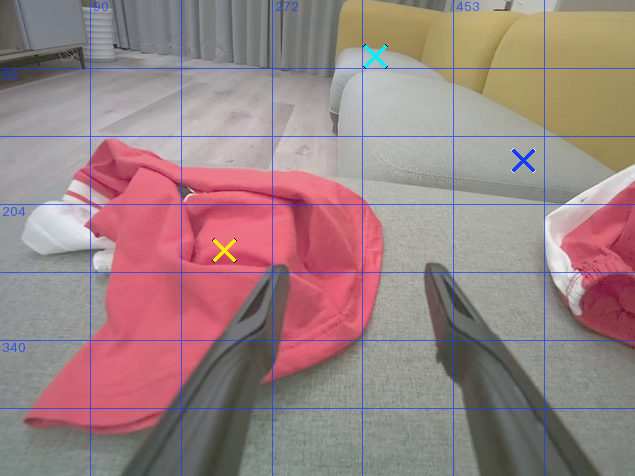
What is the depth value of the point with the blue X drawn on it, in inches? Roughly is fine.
approx. 23 inches

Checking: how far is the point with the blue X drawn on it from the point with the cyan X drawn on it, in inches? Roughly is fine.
approx. 62 inches

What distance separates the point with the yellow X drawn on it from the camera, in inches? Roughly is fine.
approx. 7 inches

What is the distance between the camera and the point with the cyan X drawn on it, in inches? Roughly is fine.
approx. 75 inches

